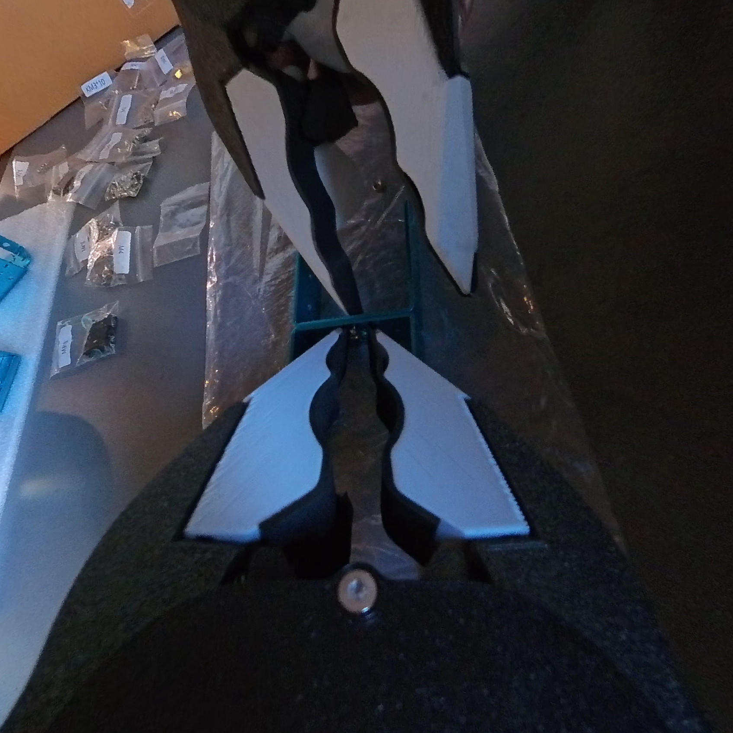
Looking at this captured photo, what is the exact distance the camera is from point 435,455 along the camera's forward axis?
0.08 metres

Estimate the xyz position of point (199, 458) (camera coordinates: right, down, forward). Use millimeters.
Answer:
(-37, 20, 77)

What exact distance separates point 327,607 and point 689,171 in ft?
0.69

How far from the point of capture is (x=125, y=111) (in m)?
0.30

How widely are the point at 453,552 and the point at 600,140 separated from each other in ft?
0.65

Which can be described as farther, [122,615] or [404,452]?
[404,452]

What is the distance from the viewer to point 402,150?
10.9cm

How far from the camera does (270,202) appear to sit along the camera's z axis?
144 mm

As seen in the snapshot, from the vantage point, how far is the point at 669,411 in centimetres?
12.8

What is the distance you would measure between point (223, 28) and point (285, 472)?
14.9 centimetres

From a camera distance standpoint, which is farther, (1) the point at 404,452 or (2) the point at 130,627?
(1) the point at 404,452

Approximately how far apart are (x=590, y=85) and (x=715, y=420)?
0.17 metres

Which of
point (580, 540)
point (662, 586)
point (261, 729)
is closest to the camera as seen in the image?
point (261, 729)

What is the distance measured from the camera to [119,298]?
0.24m

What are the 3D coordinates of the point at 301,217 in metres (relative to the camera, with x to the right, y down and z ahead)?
(-0.027, -0.060, 0.140)

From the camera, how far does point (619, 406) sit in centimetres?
13.3

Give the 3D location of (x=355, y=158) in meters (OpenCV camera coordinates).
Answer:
(-0.007, -0.125, 0.209)

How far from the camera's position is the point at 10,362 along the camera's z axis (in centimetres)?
24.1

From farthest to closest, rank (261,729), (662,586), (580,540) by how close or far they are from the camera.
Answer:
1. (662,586)
2. (580,540)
3. (261,729)

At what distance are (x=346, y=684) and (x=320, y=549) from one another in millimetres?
114

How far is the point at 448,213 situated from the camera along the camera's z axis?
0.11m

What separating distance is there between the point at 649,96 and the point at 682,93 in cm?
1.2

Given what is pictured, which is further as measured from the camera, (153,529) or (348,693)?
(153,529)
